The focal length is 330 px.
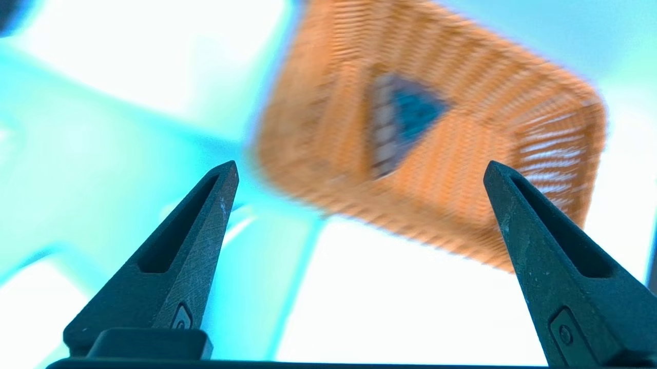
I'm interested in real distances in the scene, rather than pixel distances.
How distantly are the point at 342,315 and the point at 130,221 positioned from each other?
8.45 inches

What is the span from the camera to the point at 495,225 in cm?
36.1

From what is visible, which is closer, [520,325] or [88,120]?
[88,120]

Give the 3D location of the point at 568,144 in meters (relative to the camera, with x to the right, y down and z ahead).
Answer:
(0.231, -0.042, 0.320)

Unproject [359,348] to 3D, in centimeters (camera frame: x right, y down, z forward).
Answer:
(2.7, 15.8, 32.5)

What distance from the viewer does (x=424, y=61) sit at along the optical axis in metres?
0.33

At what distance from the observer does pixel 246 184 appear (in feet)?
1.04

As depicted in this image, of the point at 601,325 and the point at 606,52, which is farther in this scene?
the point at 606,52

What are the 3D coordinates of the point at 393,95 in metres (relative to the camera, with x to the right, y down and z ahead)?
(0.056, -0.082, 0.297)

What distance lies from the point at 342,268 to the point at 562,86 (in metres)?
0.27

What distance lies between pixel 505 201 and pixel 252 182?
9.82 inches

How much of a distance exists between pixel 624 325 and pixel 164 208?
1.035 ft

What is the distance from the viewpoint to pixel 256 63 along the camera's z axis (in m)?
0.33

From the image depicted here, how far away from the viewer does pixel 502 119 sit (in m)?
0.36

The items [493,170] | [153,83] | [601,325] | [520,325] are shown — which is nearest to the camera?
[601,325]

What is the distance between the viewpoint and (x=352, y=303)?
328mm

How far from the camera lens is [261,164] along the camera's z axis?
0.791ft

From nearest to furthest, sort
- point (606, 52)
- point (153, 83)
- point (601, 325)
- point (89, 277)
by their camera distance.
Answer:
1. point (601, 325)
2. point (89, 277)
3. point (153, 83)
4. point (606, 52)

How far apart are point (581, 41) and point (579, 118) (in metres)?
0.17

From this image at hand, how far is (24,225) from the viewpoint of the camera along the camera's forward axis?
0.912 ft

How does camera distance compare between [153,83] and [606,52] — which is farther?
[606,52]

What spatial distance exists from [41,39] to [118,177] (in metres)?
0.14

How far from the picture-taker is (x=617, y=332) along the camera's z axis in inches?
2.42
